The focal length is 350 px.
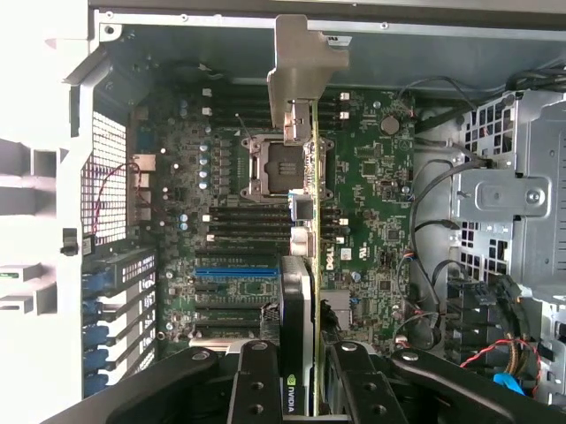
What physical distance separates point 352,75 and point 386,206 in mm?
146

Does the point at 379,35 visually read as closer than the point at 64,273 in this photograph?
No

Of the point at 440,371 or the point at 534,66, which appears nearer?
the point at 440,371

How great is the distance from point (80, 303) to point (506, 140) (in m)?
0.39

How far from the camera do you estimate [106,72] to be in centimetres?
24.8

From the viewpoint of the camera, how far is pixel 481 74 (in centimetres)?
34.0

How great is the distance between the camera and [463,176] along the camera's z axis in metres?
0.31

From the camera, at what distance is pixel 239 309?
0.39 meters

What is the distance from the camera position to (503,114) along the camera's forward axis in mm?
334

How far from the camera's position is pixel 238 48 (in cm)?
29.2

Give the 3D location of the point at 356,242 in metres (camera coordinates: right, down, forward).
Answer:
(0.084, 0.030, 0.394)

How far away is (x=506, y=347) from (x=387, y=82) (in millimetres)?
285

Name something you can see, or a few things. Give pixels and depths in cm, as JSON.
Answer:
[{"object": "CPU socket", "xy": [285, 168], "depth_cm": 38.5}, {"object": "drive cage", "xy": [508, 221], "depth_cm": 31.8}, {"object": "motherboard", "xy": [371, 203], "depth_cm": 39.3}, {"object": "gpu", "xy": [299, 300], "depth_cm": 13.0}]

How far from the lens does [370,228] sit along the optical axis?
1.292ft

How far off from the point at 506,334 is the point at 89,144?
0.38 meters

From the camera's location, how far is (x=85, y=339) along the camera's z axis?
0.27m

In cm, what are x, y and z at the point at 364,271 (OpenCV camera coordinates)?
(9.4, 6.3, 39.5)
